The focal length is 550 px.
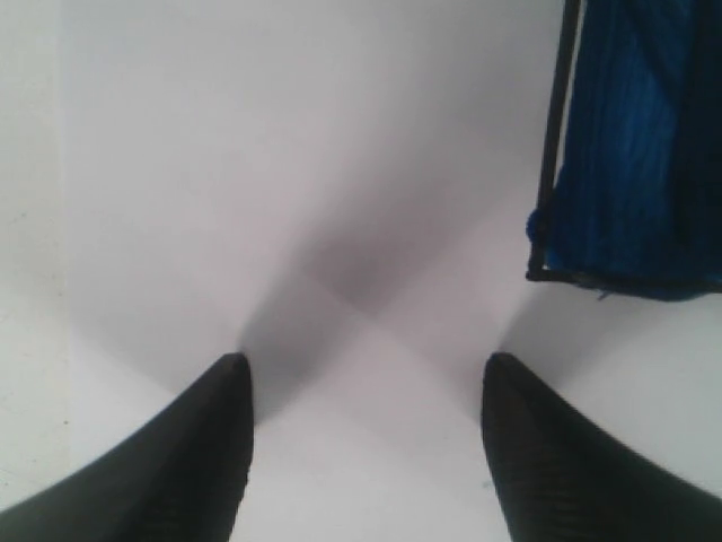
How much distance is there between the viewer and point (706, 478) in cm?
12.4

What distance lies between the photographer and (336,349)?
12.0 cm

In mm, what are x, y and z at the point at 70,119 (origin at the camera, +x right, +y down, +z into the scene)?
(-57, -25, 111)

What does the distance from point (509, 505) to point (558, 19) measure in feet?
0.304

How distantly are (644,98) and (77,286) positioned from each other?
0.121 metres

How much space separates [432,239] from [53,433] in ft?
0.307

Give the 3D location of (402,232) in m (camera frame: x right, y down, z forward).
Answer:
(0.009, -0.003, 0.115)

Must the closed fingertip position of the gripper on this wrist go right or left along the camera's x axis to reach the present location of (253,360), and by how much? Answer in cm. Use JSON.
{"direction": "left", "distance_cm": 2.5}

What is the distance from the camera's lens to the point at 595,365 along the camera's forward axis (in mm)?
120

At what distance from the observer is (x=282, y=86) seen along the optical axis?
110 millimetres

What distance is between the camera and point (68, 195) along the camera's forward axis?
0.375 ft

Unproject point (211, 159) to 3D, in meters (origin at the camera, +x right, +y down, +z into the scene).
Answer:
(-0.030, -0.017, 0.113)

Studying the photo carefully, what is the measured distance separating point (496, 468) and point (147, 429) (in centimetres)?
6.8

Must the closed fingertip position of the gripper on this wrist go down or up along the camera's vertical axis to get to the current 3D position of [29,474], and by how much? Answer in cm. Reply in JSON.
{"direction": "down", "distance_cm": 1.9}

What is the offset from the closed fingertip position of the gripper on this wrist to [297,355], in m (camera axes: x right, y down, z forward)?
(-0.015, -0.008, 0.001)

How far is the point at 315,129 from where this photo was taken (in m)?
0.111

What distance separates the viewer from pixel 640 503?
67 mm

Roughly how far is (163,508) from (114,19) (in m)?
0.088

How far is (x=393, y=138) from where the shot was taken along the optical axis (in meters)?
0.112

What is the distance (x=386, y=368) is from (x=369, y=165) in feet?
0.144

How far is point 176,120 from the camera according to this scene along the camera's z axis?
0.365ft

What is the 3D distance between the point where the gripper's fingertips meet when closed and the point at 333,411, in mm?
9
